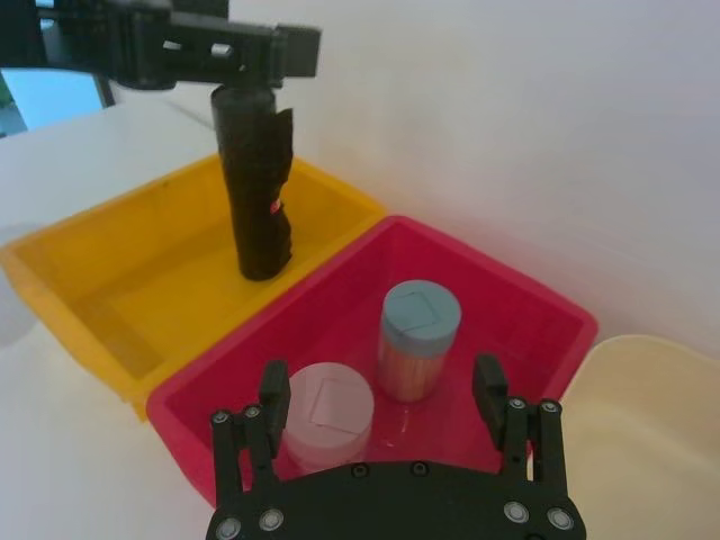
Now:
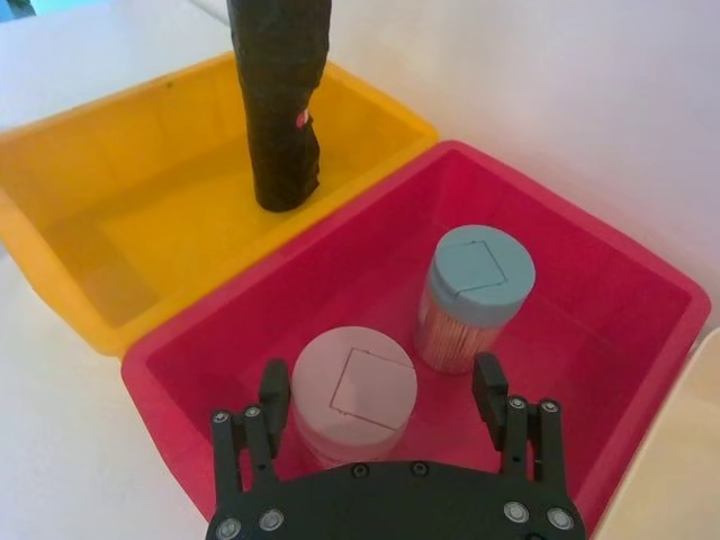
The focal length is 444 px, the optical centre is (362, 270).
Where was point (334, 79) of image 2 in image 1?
[300, 172]
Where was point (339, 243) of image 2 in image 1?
[310, 302]
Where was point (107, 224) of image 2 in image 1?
[113, 301]
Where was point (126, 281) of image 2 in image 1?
[132, 348]
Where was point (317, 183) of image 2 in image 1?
[290, 255]
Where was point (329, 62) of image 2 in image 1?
[295, 161]
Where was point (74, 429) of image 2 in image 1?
[96, 474]
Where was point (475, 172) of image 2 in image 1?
[415, 239]
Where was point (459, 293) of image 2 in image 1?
[403, 331]
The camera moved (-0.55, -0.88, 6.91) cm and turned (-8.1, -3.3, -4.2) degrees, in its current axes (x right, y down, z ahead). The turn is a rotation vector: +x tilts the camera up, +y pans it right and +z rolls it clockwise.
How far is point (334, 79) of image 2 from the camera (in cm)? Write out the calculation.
Match in image 1: (300, 172)
Lens distortion: small
Without the rotation = (300, 172) rotated by (8.1, 3.3, 4.2) degrees = (334, 101)
Parallax in y = 101 - 79 = 22 px
Pixels from centre = 101 - 270 = -169 px
Depth = (focal length × move down - pixels from centre × move ahead) / parallax = (444 × (-0.88) - (-169) × 6.91) / 22 = (-390.72 - (-1167.79)) / 22 = 777.07 / 22 = 35.3 cm
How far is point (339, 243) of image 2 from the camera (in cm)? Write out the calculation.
Match in image 1: (310, 302)
Lens distortion: small
Without the rotation = (310, 302) rotated by (8.1, 3.3, 4.2) degrees = (336, 236)
Parallax in y = 236 - 243 = -7 px, too small to triangulate
Depth ≈ 25.8 cm
